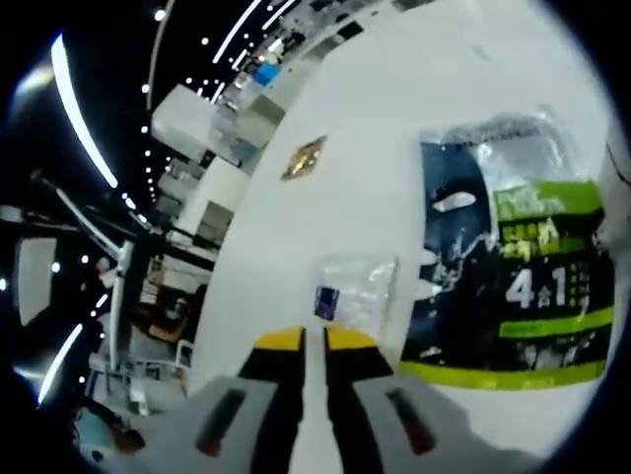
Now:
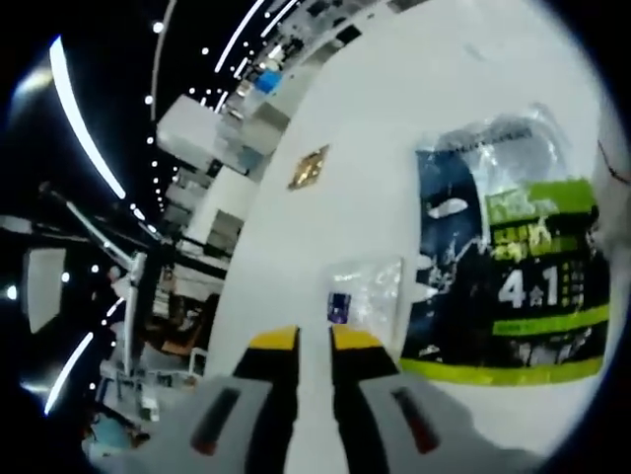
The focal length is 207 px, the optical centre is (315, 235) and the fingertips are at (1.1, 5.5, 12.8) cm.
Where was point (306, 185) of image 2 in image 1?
[301, 175]
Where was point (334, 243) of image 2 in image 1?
[327, 236]
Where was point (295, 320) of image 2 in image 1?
[289, 316]
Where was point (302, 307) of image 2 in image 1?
[292, 302]
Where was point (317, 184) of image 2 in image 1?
[312, 174]
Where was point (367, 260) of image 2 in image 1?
[361, 255]
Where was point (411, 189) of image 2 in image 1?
[414, 182]
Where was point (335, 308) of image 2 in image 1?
[322, 303]
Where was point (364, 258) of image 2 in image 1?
[359, 253]
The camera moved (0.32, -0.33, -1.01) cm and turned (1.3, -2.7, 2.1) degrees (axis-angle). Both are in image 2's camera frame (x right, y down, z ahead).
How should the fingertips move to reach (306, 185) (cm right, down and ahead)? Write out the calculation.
Match in image 1: (301, 175)
Lens distortion: small
Without the rotation = (301, 175) rotated by (-1.3, 2.7, -2.1) degrees = (309, 181)
Disparity in y = 181 - 185 = -4 px, too small to triangulate
Estimated depth ≈ 26.1 cm
Right of the camera ≈ -1.2 cm
Down from the camera ≈ -6.5 cm
Offset = (right, down, depth) - fingertips = (-1.2, -6.5, 26.1) - (1.1, 5.5, 12.8) = (-2.3, -12.0, 13.3) cm
Would the fingertips close on that exact spot? no
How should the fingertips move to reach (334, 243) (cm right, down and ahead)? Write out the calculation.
Match in image 1: (327, 236)
Lens distortion: small
Without the rotation = (327, 236) rotated by (-1.3, 2.7, -2.1) degrees = (337, 240)
Disparity in x = 337 - 334 = 3 px, too small to triangulate
Estimated depth ≈ 17.6 cm
Right of the camera = (x - centre x) * depth / focal length = (334 - 315) * 17.6 / 207 = 1.6 cm
Down from the camera = (y - centre y) * depth / focal length = (243 - 235) * 17.6 / 207 = 0.7 cm
Offset = (right, down, depth) - fingertips = (1.6, 0.7, 17.6) - (1.1, 5.5, 12.8) = (0.5, -4.8, 4.8) cm
Would the fingertips close on that exact spot? no
